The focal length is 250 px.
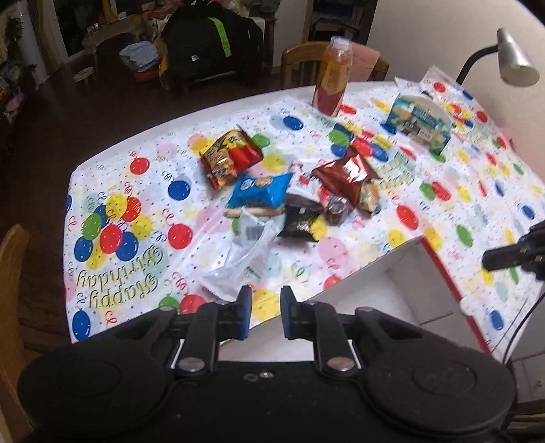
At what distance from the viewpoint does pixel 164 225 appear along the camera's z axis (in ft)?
1.21

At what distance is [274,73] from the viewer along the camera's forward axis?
76.76 inches

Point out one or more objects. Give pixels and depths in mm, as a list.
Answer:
- orange drink bottle (332,78): 441 mm
- blue-green carton (421,124): 470 mm
- black-yellow pack (301,223): 348 mm
- white wrapper (240,262): 314 mm
- brown foil bag (346,174): 378 mm
- balloon-print tablecloth (136,239): 355 mm

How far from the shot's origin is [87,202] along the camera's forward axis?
38.1cm

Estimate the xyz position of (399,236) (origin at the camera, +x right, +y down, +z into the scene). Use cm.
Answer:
(21.9, 0.8, 38.2)

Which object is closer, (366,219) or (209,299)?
(209,299)

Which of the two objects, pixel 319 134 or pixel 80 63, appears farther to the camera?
pixel 80 63

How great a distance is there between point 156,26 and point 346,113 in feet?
8.08

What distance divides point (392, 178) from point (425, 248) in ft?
0.76

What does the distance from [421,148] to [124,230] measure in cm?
64.3

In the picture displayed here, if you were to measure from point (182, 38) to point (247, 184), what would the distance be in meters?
1.62

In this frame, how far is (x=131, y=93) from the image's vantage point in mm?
1791

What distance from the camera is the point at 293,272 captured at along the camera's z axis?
34.5 centimetres

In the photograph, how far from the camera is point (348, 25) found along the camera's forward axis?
2291 millimetres

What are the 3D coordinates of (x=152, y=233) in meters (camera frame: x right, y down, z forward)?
(-0.177, 0.003, 0.361)

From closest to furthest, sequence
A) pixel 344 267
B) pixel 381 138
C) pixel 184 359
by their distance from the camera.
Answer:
pixel 184 359, pixel 344 267, pixel 381 138

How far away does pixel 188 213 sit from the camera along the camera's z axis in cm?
38.2

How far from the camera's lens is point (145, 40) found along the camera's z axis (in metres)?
2.01
